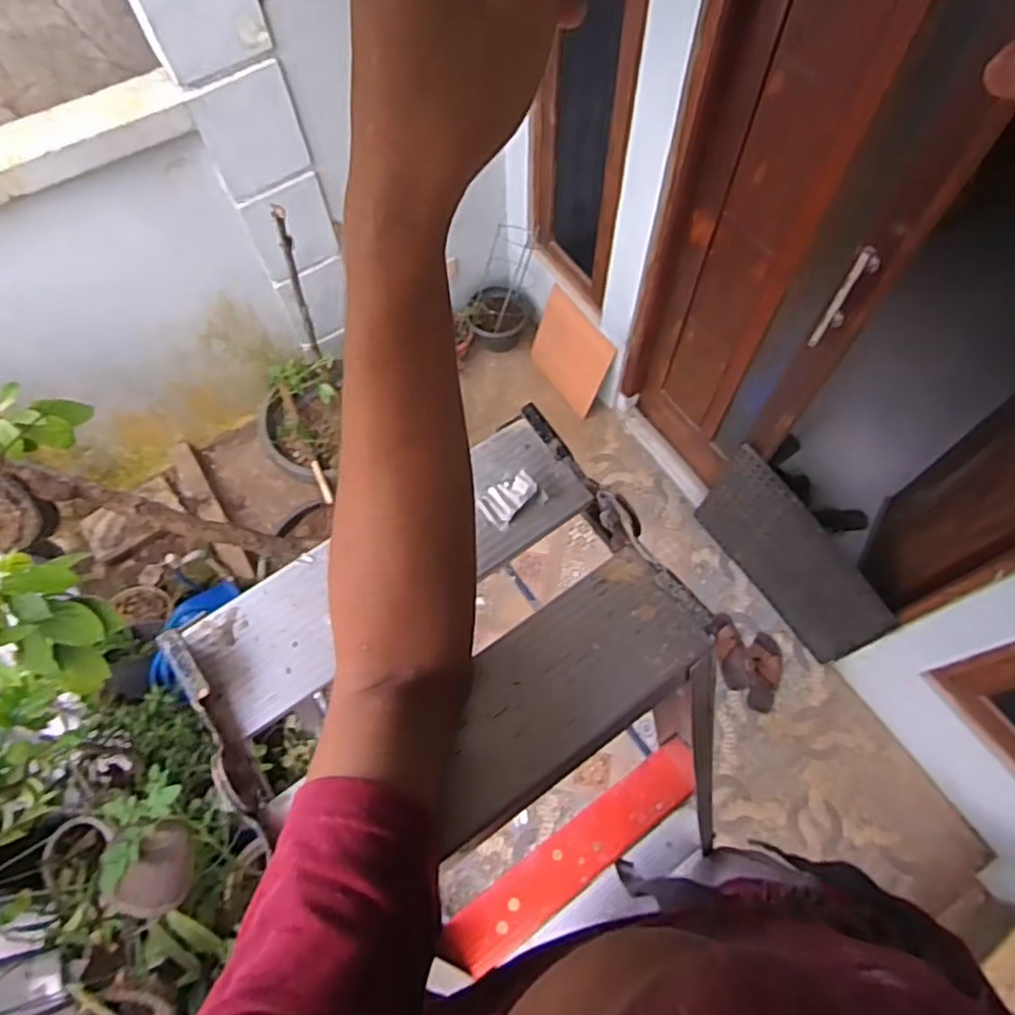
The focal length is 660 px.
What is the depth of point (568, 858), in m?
0.60
